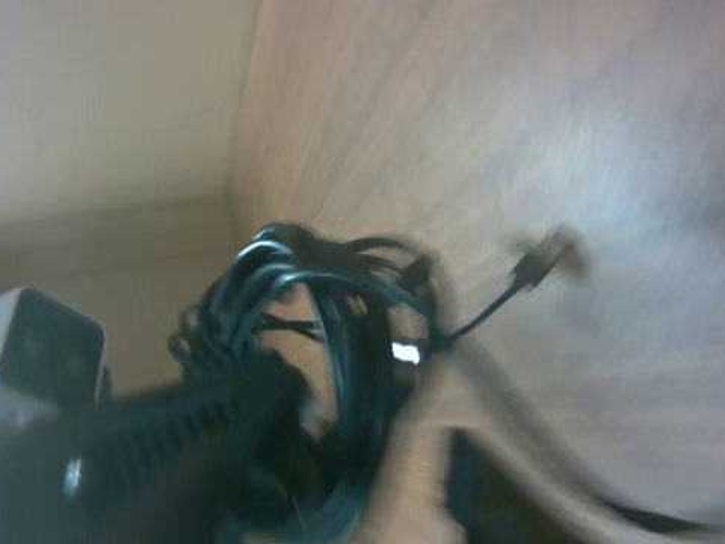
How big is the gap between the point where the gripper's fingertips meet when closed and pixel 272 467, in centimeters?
4.3

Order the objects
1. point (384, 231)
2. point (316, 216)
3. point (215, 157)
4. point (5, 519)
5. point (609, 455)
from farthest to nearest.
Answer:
point (215, 157) > point (316, 216) > point (384, 231) > point (609, 455) > point (5, 519)

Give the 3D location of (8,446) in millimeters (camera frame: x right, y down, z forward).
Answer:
(-93, 46, 124)

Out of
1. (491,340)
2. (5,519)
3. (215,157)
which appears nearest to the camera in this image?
(5,519)

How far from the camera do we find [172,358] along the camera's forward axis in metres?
0.871

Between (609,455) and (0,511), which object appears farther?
(609,455)

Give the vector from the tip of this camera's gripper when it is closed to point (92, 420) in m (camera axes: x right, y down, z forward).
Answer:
(-0.070, 0.006, 0.036)

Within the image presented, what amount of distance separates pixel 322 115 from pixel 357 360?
36.5 centimetres

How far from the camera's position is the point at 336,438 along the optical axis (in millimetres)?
135

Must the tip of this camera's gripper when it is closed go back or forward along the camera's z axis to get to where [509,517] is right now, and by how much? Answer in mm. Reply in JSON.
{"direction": "back", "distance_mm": 25}

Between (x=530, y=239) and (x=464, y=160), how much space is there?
6.4 centimetres

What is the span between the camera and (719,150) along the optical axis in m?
0.166

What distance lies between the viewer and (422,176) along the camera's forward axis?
32.7 cm

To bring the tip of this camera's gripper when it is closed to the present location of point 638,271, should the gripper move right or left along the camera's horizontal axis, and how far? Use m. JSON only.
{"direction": "right", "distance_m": 0.115}

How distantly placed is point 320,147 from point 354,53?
115 mm

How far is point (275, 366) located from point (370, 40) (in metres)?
0.288

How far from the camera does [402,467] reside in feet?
1.497

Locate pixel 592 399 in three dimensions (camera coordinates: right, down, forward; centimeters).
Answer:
(10.9, 6.1, 23.6)

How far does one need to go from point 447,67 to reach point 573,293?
0.473 feet

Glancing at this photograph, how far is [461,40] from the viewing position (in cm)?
26.5

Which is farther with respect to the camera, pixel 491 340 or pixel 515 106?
pixel 491 340

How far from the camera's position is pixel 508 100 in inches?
9.61

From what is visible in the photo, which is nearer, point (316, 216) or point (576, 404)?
point (576, 404)

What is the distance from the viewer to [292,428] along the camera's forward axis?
13.3 centimetres

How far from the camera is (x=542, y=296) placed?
9.90 inches

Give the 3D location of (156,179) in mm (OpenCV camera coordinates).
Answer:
(-361, -162, 840)

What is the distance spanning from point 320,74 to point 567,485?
370 millimetres
